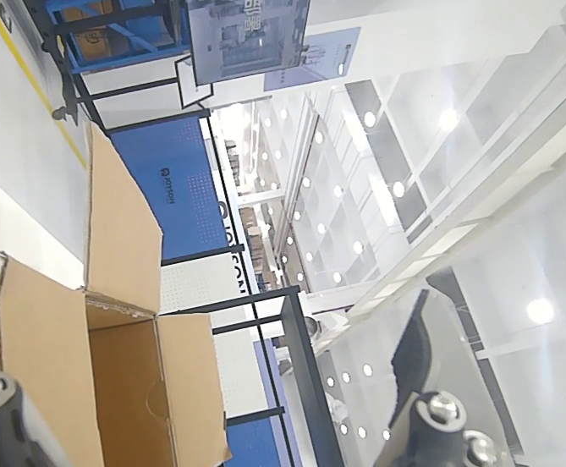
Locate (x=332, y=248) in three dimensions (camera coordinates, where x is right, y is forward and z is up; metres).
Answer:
(0.831, 7.184, -0.264)

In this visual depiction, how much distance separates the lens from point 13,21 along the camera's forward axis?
7.142 ft

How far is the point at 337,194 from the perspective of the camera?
6941 mm

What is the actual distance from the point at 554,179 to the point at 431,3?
2512 millimetres

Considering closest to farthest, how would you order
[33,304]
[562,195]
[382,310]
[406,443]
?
[406,443], [33,304], [562,195], [382,310]

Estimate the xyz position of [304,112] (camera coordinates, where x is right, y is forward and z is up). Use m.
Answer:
(0.317, 6.469, 1.817)

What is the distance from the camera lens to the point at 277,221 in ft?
24.614

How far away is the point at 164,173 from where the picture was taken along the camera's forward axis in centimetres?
319.6

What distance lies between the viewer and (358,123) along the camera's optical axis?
6.267 metres

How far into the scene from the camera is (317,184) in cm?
713.4

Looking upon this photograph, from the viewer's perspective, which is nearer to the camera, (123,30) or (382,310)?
(123,30)

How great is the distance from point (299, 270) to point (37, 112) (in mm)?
5626

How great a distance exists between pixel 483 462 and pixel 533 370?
5.983 meters

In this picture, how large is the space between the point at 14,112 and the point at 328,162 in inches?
212.10

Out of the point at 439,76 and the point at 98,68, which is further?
the point at 439,76

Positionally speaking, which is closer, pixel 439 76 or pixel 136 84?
pixel 136 84

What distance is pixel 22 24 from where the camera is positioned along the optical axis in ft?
7.503

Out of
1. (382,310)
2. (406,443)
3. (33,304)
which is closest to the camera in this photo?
(406,443)

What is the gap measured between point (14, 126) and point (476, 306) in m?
5.803

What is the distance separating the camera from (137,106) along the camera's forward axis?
337.5 centimetres

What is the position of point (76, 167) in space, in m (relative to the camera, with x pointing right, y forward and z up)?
(-1.484, 2.801, 0.492)

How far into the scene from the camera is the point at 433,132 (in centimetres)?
564.3

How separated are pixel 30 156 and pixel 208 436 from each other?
2.111 m
